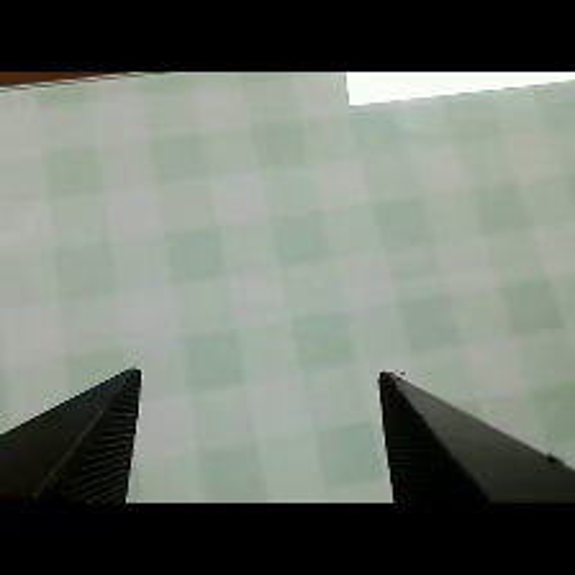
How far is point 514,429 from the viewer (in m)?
0.41

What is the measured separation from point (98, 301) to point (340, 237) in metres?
0.17

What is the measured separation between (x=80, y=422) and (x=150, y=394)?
30.9cm

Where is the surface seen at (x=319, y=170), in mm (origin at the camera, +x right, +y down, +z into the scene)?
(38, -93, 451)

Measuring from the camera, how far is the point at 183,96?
459mm

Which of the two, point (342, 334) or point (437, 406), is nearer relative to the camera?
point (437, 406)

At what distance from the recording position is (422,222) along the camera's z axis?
446mm

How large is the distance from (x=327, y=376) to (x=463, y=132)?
0.22 metres

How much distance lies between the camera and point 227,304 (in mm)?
418

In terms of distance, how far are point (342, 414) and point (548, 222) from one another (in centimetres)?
21.2

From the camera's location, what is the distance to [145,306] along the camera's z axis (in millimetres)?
413

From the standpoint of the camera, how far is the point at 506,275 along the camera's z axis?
43.9cm

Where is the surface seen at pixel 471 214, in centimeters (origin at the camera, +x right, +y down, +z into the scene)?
(14.8, -6.1, 45.1)

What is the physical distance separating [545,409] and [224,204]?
261 millimetres

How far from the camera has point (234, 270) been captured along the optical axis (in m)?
0.42

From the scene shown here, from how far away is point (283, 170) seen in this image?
1.471 ft

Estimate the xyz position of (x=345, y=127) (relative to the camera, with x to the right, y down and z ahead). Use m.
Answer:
(0.058, -0.128, 0.462)

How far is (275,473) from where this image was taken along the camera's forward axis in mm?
391

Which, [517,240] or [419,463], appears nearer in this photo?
[419,463]

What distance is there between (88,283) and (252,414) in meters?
0.14
